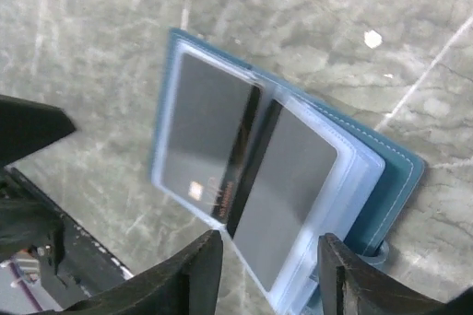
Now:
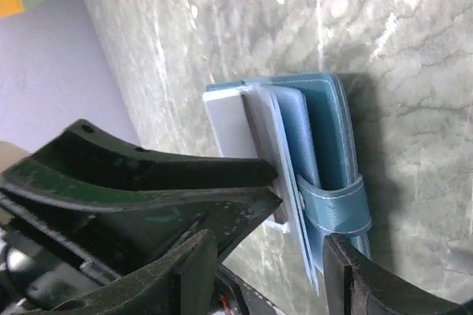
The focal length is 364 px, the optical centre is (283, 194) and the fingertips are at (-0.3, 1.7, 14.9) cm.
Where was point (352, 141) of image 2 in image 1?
[393, 221]
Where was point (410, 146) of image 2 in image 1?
[426, 242]
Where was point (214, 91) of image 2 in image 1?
[206, 52]
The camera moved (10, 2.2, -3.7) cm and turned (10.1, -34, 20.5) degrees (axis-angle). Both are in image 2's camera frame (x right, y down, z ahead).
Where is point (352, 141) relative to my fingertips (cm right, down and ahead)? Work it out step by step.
Match in image 1: (393, 221)
Lens distortion: small
With the camera's turn undone = (393, 221) rotated by (-10.1, 34, -20.5) degrees = (753, 202)
Parallax in x = 753 − 352 = 401 px
Pixels from centre = 753 − 283 = 470 px
Depth = (focal length × move right − pixels from centre × move ahead) ÷ parallax = (364 × 10 − 470 × (-3.7)) ÷ 401 = (3640 − (-1739)) ÷ 401 = 5379 ÷ 401 = 13.4 cm
Right of the camera = (x − centre x) × depth ÷ focal length = (352 − 283) × 13.4 ÷ 364 = 2.5 cm
Down from the camera = (y − centre y) × depth ÷ focal length = (141 − 194) × 13.4 ÷ 364 = -2.0 cm
Offset = (right, down, depth) − fingertips = (2.5, -2.0, 13.4) − (-0.3, 1.7, 14.9) = (2.8, -3.7, -1.5) cm
Between the fingers? no
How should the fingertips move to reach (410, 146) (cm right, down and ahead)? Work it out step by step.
Match in image 1: (426, 242)
Lens distortion: small
With the camera's turn undone = (426, 242) rotated by (-10.1, 34, -20.5) degrees = (856, 215)
Parallax in x = 856 − 410 = 446 px
Pixels from centre = 856 − 283 = 573 px
Depth = (focal length × move right − pixels from centre × move ahead) ÷ parallax = (364 × 10 − 573 × (-3.7)) ÷ 446 = (3640 − (-2120.1)) ÷ 446 = 5760.1 ÷ 446 = 12.9 cm
Right of the camera = (x − centre x) × depth ÷ focal length = (410 − 283) × 12.9 ÷ 364 = 4.5 cm
Down from the camera = (y − centre y) × depth ÷ focal length = (146 − 194) × 12.9 ÷ 364 = -1.7 cm
Offset = (right, down, depth) − fingertips = (4.5, -1.7, 12.9) − (-0.3, 1.7, 14.9) = (4.8, -3.4, -2.0) cm
Between the fingers? no
